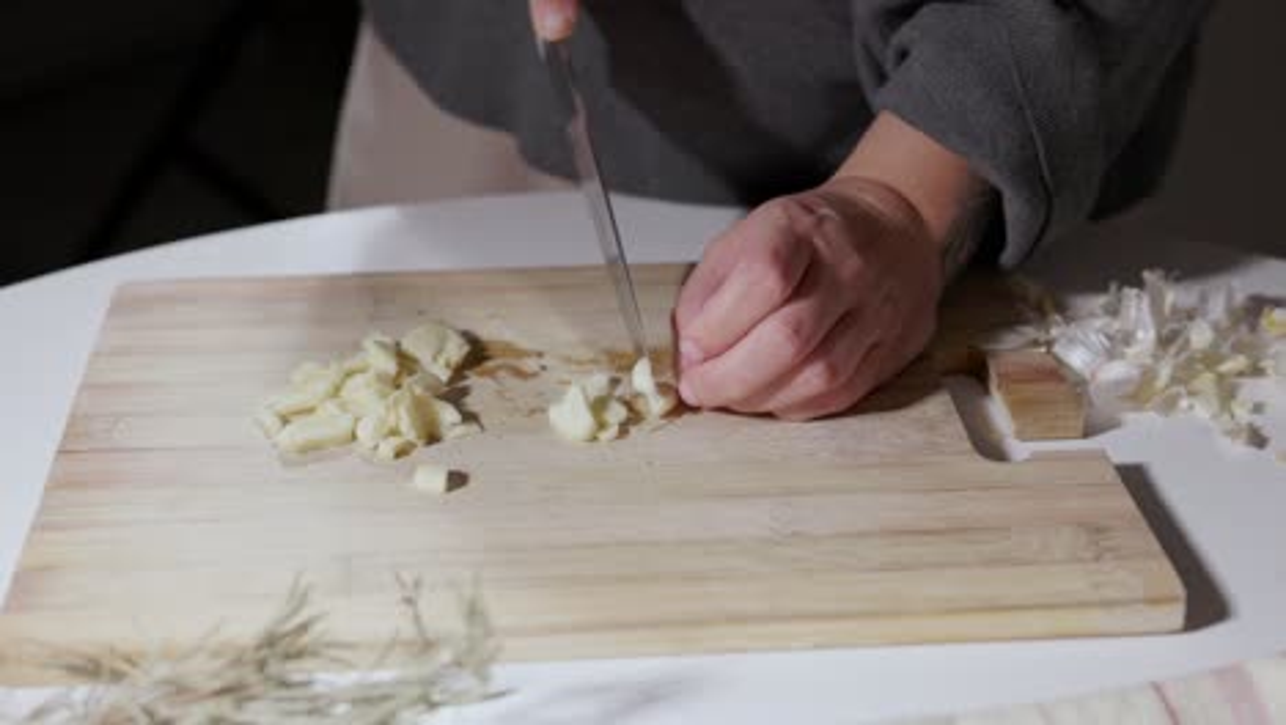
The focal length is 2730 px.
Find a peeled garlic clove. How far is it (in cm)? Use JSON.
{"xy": [317, 432], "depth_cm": 99.7}
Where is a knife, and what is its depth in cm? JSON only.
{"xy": [594, 188], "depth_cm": 105.3}
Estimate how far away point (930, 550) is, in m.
0.942
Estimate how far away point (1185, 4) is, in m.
1.114
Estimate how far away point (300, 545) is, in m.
0.945
